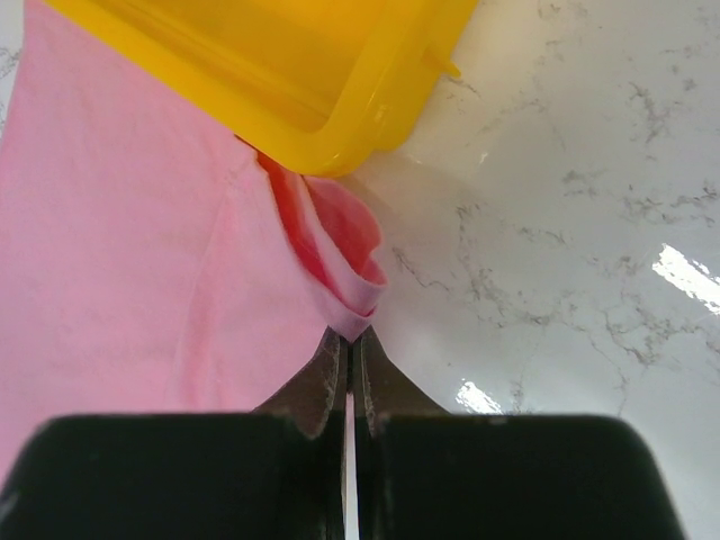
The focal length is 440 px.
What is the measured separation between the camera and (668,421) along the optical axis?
142 mm

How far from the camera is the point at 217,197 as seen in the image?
0.759ft

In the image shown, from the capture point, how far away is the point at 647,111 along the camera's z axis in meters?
0.14

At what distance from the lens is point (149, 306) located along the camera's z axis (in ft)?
0.87

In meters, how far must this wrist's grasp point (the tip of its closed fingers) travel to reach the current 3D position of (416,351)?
0.04

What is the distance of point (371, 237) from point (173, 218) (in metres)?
0.13

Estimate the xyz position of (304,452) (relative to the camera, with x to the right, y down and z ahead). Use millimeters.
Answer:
(-5, 18, 43)

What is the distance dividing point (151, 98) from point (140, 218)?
2.75 inches

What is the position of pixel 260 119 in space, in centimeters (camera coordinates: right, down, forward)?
(-3.0, -4.6, 13.3)

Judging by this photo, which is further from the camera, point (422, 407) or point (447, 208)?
point (447, 208)

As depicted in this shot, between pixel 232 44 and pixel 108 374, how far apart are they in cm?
22.1

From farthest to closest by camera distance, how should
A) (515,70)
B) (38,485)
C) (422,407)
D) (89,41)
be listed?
(89,41), (515,70), (422,407), (38,485)

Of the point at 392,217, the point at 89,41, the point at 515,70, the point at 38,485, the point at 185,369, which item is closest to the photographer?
the point at 38,485

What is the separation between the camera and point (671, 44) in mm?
134

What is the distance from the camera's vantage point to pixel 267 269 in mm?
212

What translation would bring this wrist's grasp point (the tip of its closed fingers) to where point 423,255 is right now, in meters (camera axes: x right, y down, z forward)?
(0.028, -0.027, 0.028)

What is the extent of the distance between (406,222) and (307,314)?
2.46 inches

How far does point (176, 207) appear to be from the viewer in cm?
24.7

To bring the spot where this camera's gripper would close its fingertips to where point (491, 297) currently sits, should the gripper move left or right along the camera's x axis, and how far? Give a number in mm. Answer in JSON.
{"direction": "right", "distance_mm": 52}

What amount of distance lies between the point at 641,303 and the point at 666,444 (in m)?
0.05

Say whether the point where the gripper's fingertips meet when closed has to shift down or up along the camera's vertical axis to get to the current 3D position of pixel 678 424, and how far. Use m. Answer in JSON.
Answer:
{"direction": "down", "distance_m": 0.029}

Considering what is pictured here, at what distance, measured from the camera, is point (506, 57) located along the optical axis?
0.514ft

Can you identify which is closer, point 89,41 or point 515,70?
point 515,70

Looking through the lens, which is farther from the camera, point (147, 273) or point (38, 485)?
point (147, 273)

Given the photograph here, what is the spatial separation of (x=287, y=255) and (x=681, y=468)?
16.4 cm

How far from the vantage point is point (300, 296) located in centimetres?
20.0

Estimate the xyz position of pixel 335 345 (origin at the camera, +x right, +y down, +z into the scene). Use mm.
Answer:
(-6, 20, 118)
